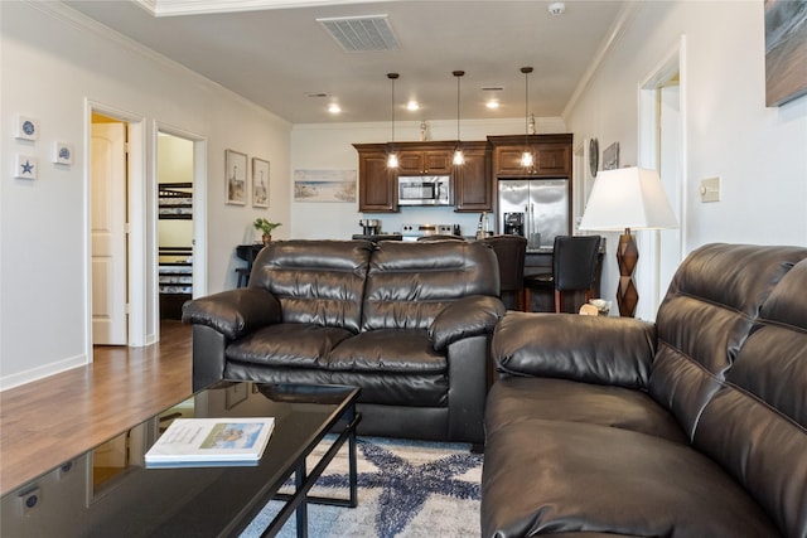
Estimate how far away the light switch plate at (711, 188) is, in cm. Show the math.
Edge pixels: (710, 177), (710, 202)
Real size ≈ 12.3 cm
Size in the image = 202 - 177 = 25 px
Focal length ≈ 510 px
Distance = focal length · real size / size in the image = 510 · 12.3 / 25 = 250.9 cm
